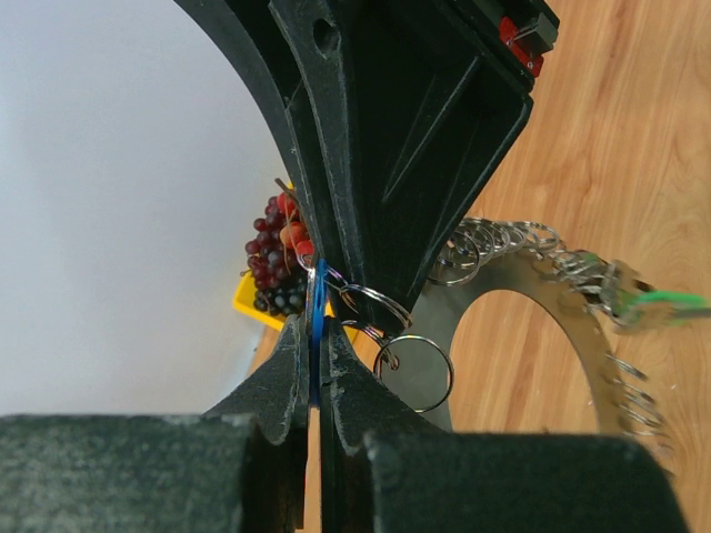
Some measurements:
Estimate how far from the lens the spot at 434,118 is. 13.4 cm
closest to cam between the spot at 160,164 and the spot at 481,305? the spot at 481,305
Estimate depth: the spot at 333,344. 11.7 cm
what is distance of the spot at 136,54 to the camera 65.1 cm
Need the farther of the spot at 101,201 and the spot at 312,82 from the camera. the spot at 101,201
